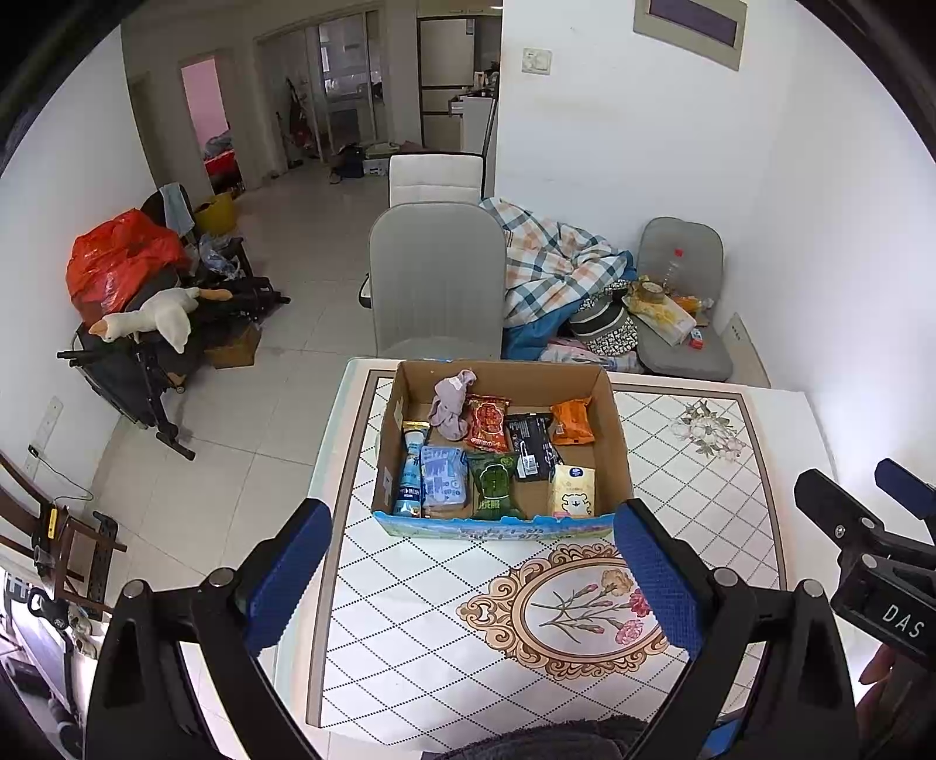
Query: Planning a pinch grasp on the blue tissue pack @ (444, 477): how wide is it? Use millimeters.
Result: 66 millimeters
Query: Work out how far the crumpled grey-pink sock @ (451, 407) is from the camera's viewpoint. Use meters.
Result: 0.553 meters
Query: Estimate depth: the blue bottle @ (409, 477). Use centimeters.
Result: 51.2 centimeters
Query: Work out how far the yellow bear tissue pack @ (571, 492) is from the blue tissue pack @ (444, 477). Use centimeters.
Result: 18.1 centimeters
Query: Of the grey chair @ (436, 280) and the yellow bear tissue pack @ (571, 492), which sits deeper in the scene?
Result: the grey chair
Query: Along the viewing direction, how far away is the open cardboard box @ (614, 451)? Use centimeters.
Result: 48.8 centimeters
